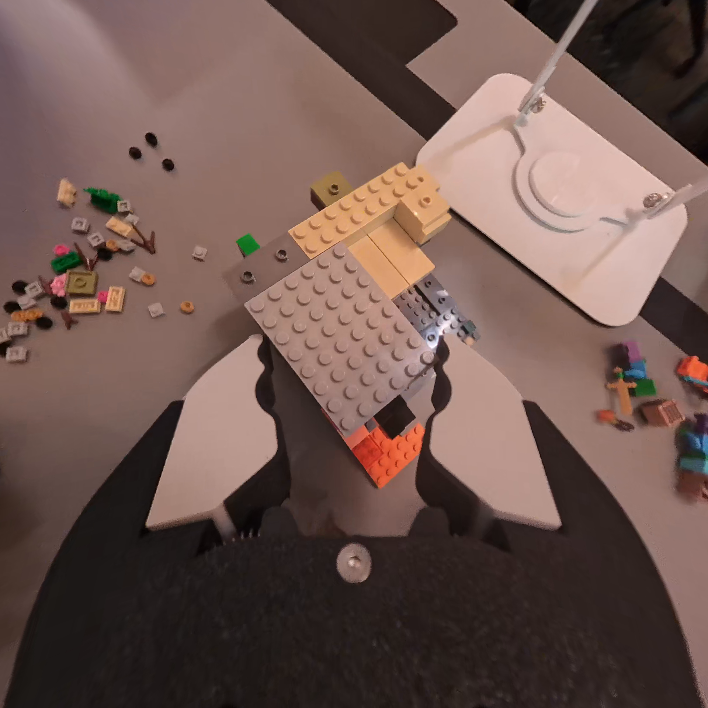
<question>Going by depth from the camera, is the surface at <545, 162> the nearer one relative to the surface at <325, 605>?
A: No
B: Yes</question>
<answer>A</answer>
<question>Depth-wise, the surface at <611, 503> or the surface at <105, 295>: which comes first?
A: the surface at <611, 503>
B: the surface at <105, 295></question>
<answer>A</answer>
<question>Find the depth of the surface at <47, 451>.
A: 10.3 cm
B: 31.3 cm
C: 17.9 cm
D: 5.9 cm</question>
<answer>C</answer>
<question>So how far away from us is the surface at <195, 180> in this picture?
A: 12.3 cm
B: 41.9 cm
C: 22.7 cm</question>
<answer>C</answer>
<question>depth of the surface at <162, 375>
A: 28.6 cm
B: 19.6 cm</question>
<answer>B</answer>
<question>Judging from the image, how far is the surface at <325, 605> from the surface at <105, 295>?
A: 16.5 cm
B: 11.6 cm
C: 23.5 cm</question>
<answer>C</answer>
